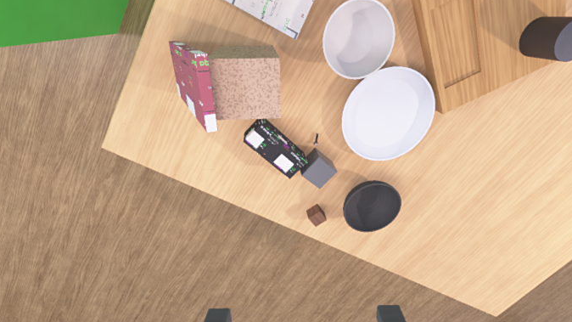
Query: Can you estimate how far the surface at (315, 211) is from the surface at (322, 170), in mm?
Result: 95 mm
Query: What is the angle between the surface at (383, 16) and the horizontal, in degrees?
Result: 67°
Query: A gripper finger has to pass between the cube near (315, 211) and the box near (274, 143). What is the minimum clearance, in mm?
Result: 91 mm
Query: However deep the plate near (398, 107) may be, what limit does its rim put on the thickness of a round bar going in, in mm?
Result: 139 mm
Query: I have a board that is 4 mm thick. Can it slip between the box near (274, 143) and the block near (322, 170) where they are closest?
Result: yes
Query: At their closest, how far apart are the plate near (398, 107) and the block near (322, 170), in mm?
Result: 37 mm
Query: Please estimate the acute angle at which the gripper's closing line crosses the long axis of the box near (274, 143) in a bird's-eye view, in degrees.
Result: 47°
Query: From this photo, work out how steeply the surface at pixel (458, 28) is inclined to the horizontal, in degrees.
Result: 0°
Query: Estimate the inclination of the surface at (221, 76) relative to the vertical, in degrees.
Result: 90°
